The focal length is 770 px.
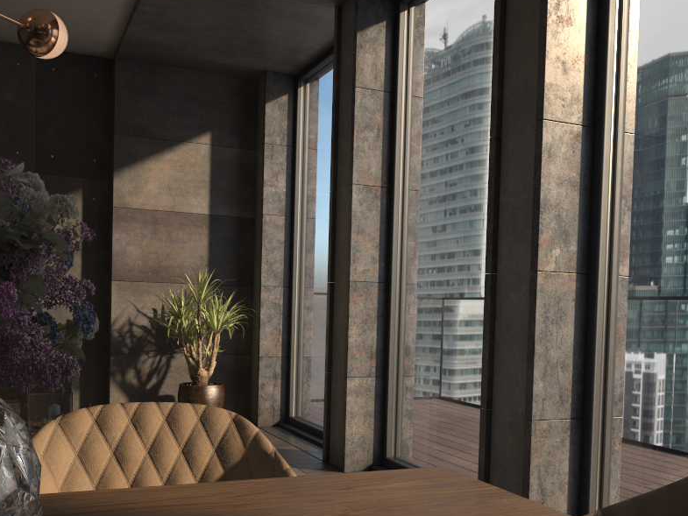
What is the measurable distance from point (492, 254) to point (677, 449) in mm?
1132

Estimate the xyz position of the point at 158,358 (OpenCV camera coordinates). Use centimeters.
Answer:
(-157, 85, 656)

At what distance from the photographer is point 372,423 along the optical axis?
4845mm

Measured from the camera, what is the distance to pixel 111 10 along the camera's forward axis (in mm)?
5671

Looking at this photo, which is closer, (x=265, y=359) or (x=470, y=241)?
(x=470, y=241)

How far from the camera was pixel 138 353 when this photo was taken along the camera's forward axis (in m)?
6.50

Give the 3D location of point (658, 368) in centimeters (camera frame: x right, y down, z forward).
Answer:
(118, 41, 282)

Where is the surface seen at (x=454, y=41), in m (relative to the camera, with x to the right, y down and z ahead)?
(0.61, -1.19, 4.41)

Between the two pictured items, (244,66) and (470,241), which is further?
(244,66)

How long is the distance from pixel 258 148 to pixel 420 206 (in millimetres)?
2668

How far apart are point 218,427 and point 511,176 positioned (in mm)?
2182

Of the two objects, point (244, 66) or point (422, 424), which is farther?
point (244, 66)

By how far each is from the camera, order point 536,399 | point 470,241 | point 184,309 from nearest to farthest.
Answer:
point 536,399, point 470,241, point 184,309

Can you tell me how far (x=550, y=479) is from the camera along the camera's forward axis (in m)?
3.06

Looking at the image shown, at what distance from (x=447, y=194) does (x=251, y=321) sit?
3.02 metres

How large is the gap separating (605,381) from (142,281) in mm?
4433

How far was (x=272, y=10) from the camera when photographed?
17.7 feet

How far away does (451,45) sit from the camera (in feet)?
14.5

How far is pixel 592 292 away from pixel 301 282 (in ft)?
12.1

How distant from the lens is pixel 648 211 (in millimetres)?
2939

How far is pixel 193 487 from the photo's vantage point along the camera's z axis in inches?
42.4

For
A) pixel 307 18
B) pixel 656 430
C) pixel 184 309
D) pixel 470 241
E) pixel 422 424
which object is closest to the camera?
pixel 656 430

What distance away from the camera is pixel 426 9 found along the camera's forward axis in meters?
4.74
